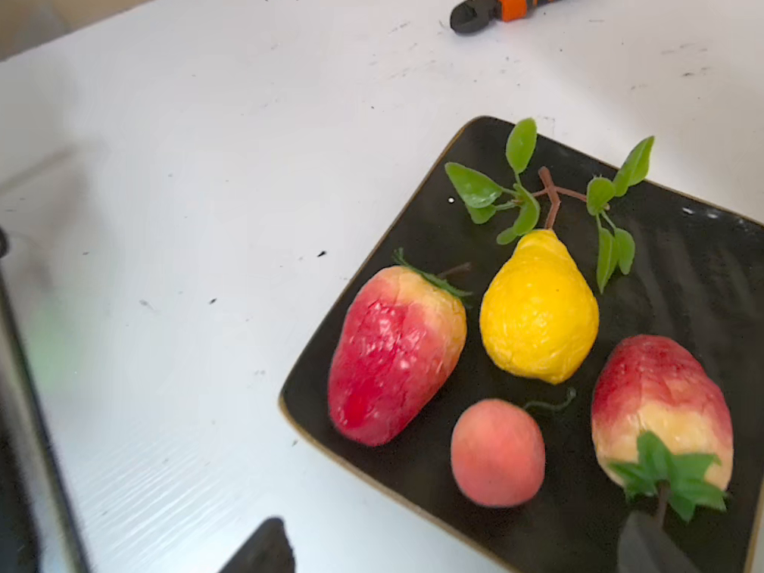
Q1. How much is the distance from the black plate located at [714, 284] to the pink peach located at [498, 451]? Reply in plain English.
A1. It comes to 0.145 meters.

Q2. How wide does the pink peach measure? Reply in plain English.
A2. About 0.037 meters across.

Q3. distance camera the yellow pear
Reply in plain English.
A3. 0.208 meters, roughly.

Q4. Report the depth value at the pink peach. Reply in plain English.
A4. Somewhere near 0.198 meters.

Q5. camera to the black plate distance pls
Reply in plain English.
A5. Looks like 0.262 meters.

